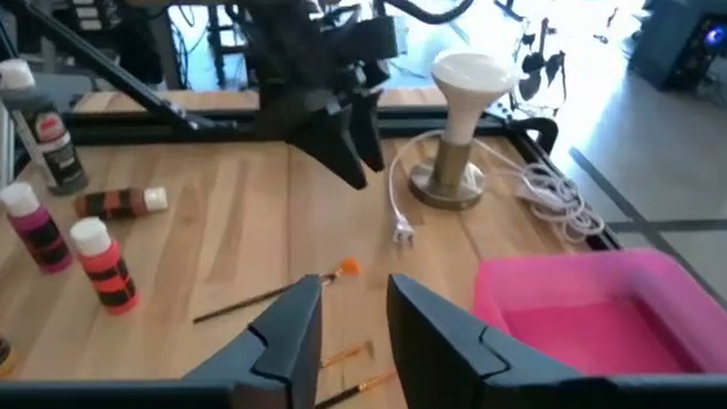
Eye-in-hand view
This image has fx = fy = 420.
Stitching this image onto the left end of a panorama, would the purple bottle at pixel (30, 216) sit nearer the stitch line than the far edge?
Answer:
no
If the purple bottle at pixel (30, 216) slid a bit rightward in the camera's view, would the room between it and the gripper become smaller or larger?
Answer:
smaller
